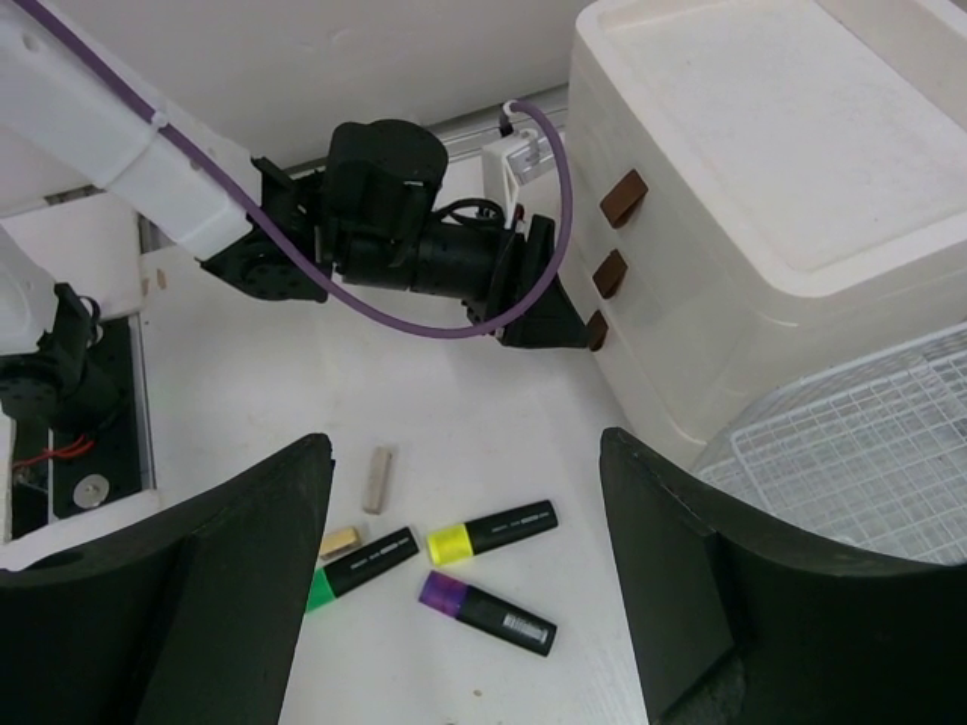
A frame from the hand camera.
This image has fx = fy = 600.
Could you estimate how far the beige eraser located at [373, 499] is from the gripper's fingertips in each direction? Please give signed x, y, z in cm, where the axes are x forward, y left, z up.
(34.7, 8.8, -9.1)
